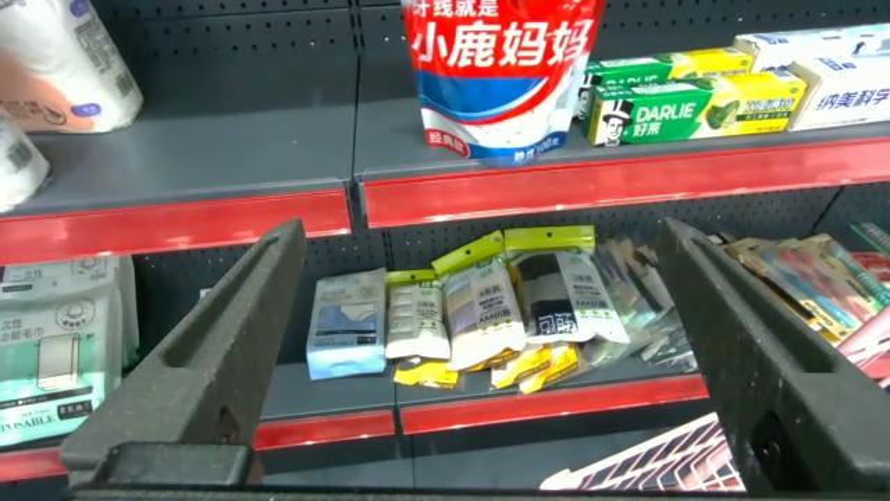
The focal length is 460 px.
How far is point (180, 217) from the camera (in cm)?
36.5
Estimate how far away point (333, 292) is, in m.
0.768
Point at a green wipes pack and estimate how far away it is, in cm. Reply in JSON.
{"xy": [60, 312], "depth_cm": 68.1}
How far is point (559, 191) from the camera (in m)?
0.385
